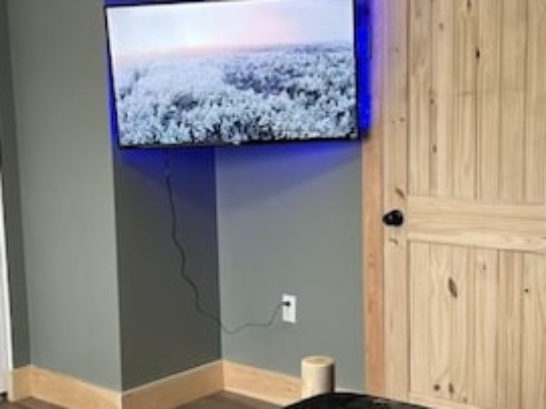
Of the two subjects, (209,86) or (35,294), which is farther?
(35,294)

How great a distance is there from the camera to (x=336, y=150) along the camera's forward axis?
4.03 meters

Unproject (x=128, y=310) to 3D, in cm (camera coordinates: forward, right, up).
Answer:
(409, -63, -46)

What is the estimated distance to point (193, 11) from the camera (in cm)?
376

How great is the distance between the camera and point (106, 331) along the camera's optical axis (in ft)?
13.5

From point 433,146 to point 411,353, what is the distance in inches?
33.7

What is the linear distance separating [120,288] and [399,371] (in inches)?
48.3

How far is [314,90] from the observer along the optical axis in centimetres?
368

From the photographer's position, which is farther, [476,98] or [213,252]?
[213,252]

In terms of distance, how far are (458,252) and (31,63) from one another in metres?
2.07

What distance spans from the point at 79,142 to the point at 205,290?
92 cm

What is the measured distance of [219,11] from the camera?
373cm

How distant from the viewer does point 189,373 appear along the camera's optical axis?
4.40 metres

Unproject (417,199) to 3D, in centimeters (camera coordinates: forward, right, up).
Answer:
(381, 57, 2)

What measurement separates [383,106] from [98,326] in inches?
61.3

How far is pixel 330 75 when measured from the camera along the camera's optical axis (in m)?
3.66

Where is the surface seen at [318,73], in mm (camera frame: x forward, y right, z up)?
(3670, 174, 500)

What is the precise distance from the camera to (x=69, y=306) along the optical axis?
428 centimetres

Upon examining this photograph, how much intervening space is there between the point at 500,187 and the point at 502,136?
7.4 inches

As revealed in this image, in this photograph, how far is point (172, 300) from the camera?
4.31m
